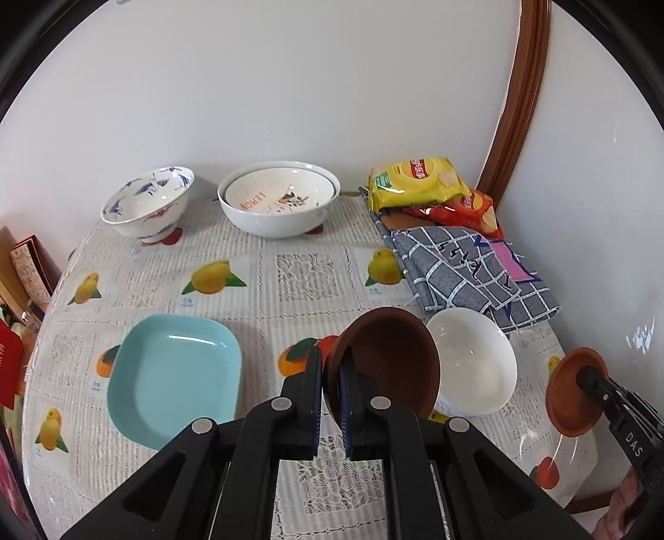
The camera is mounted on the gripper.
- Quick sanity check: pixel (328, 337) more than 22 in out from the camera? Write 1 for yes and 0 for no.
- 0
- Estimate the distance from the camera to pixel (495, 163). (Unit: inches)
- 19 in.
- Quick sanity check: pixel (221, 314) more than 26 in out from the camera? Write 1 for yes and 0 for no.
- 0
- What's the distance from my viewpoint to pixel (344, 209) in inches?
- 18 in.
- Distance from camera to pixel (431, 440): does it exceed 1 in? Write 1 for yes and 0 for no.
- 1
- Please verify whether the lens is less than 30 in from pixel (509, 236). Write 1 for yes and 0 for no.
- 1
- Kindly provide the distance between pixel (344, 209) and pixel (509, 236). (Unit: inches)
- 18 in.
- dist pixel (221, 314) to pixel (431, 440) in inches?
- 11 in.
